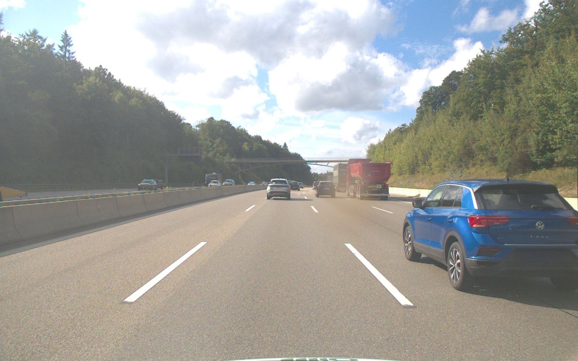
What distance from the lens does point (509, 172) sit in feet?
132

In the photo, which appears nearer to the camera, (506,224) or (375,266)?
(506,224)

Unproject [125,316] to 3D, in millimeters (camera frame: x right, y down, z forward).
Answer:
(-1914, 1501, 5520)

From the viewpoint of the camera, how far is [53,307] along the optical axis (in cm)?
585

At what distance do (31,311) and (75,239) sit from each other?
23.1ft

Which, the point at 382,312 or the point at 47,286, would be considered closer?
the point at 382,312

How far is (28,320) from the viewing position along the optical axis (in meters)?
5.22

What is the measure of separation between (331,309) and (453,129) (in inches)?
2351

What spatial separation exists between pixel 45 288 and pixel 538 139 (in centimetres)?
3543

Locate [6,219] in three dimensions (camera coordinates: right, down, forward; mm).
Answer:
(-6636, 929, 11220)

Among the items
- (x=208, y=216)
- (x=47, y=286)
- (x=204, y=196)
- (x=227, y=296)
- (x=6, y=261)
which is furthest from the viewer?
(x=204, y=196)

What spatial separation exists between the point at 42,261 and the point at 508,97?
5097cm

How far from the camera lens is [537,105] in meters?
35.2

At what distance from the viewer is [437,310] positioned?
5.84 m

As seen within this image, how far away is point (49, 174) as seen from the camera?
6475 centimetres

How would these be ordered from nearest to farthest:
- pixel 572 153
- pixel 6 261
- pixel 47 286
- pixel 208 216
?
pixel 47 286 < pixel 6 261 < pixel 208 216 < pixel 572 153

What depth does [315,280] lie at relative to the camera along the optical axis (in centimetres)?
752

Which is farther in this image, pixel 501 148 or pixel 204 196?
pixel 501 148

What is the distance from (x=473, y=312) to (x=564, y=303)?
1.39 m

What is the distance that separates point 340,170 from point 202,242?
57.6 m

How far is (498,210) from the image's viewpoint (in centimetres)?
592

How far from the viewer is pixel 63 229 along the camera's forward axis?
531 inches

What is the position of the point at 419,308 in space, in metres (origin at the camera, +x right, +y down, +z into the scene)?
(1.55, 1.55, 6.01)
